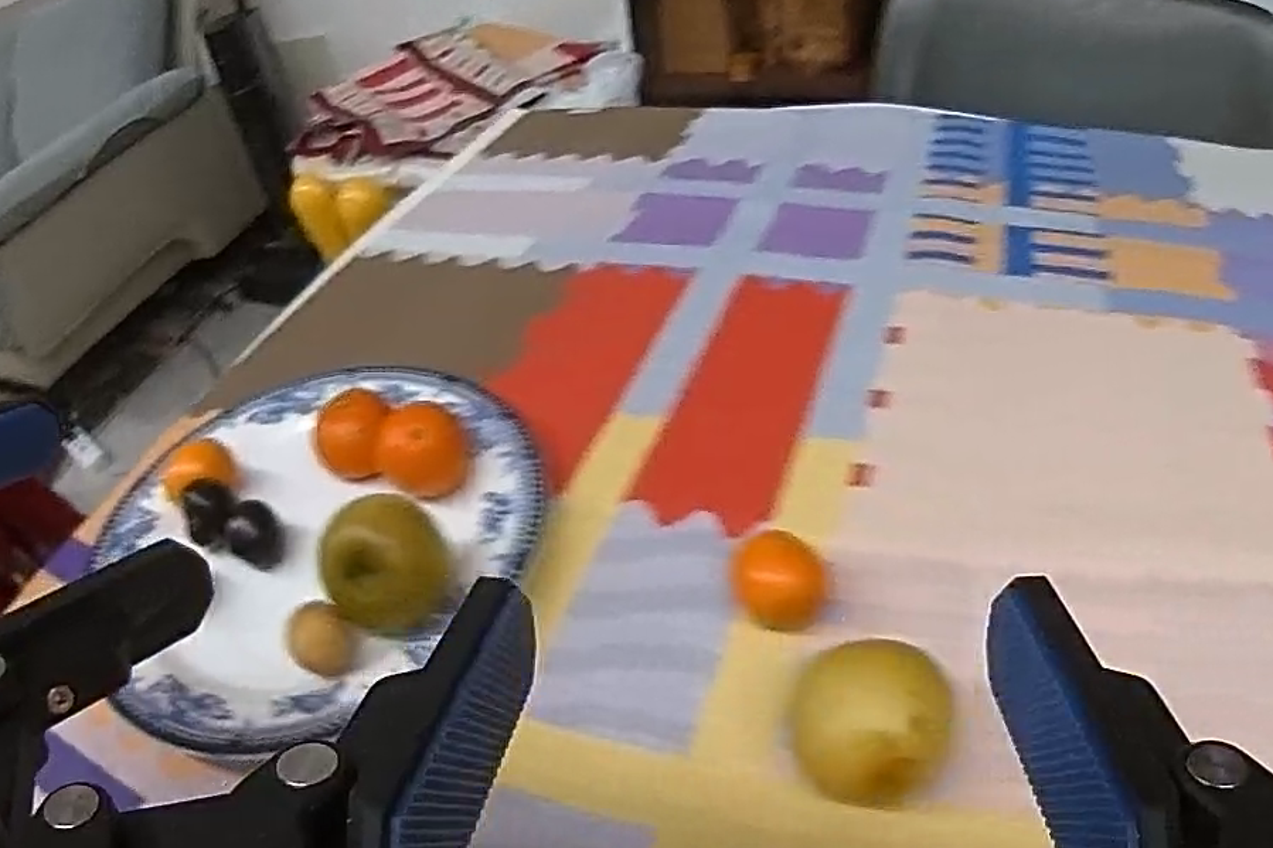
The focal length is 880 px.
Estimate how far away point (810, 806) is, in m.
0.240
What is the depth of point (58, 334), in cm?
144.1
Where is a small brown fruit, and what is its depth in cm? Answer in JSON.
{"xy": [320, 636], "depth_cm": 26.7}
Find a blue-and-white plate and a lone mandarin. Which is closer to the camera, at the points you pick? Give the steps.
Blue-and-white plate: pixel (501, 523), depth ≈ 32.5 cm
Lone mandarin: pixel (778, 579), depth ≈ 28.3 cm
Compare the depths: 28.3 < 32.5
Answer: lone mandarin
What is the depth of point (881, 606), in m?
0.300
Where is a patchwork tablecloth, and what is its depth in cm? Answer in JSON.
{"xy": [1103, 487], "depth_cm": 33.8}
